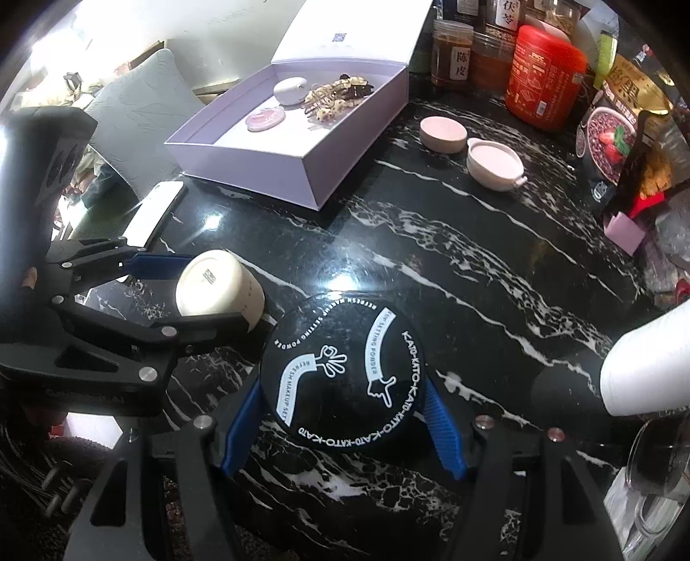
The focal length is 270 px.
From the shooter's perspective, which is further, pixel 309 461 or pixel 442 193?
pixel 442 193

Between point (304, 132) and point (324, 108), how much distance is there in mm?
39

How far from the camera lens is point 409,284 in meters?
0.186

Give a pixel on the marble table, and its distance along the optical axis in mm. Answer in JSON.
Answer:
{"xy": [496, 276], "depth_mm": 179}

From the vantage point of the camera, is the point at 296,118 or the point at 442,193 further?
the point at 296,118

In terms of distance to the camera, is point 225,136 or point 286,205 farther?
point 225,136

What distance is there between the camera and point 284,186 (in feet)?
0.686

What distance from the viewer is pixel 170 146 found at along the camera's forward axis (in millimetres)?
229

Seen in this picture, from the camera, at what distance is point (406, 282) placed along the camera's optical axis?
0.187 m

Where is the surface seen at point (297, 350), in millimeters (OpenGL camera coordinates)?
(-19, -21, -106)

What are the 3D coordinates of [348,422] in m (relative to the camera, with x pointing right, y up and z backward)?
(0.002, -0.046, -0.092)

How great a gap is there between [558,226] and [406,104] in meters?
0.243

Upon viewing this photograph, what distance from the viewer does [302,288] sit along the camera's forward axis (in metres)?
0.197

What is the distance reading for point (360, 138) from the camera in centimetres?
22.0

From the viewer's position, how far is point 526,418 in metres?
0.138

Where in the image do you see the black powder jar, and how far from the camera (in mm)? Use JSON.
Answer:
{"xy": [345, 371], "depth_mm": 100}

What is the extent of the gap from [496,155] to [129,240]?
43.0 centimetres

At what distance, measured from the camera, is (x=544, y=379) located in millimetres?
145

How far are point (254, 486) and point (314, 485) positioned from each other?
1.79 inches
